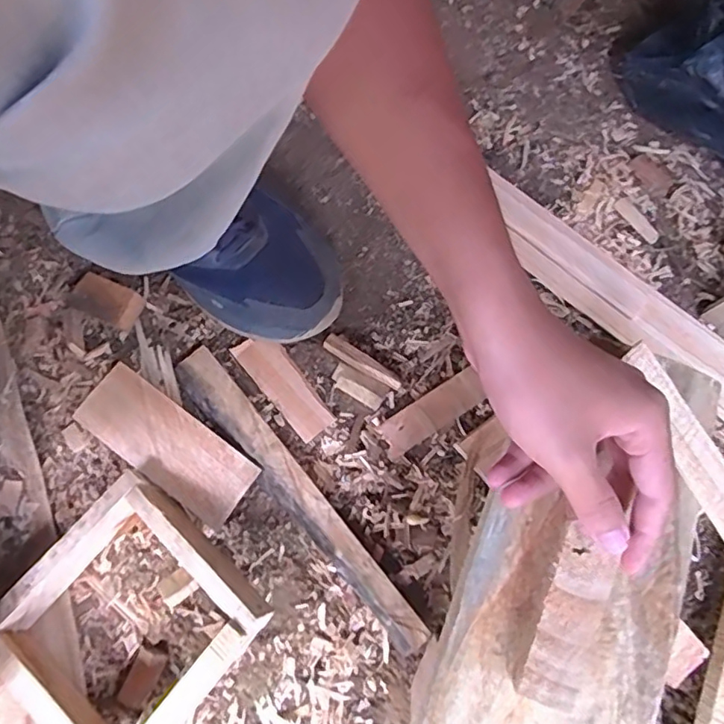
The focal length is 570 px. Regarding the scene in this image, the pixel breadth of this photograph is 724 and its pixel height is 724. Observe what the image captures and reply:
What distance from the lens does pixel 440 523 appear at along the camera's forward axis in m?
0.440

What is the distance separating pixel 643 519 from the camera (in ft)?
0.941

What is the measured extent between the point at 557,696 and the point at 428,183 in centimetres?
27.0

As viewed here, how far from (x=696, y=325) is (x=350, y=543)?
1.098 ft

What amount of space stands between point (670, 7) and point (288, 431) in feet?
1.863

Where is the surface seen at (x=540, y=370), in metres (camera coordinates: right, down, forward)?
(0.083, 0.004, 0.264)

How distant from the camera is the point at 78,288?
0.474 m

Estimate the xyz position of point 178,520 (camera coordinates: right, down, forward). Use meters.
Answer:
(-0.134, 0.116, 0.412)

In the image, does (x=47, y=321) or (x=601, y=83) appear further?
(x=601, y=83)

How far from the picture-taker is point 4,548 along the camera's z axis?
1.428 ft

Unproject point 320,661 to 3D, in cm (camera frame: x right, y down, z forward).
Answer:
(-3.1, 22.1, 41.8)

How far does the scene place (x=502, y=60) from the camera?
558 millimetres

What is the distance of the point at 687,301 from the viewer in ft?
1.584

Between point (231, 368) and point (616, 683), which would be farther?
point (231, 368)

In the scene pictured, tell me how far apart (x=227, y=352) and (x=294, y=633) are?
0.744ft

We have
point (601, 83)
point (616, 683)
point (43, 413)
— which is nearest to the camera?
point (616, 683)

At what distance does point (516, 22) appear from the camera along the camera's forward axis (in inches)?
22.23

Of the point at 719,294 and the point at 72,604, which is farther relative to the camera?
the point at 719,294

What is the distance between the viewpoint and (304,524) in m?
0.435

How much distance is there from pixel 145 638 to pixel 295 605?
0.114 m

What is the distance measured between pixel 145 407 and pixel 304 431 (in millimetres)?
130

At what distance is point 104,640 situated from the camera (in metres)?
0.426

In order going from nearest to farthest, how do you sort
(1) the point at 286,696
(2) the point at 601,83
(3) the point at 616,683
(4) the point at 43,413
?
1. (3) the point at 616,683
2. (1) the point at 286,696
3. (4) the point at 43,413
4. (2) the point at 601,83
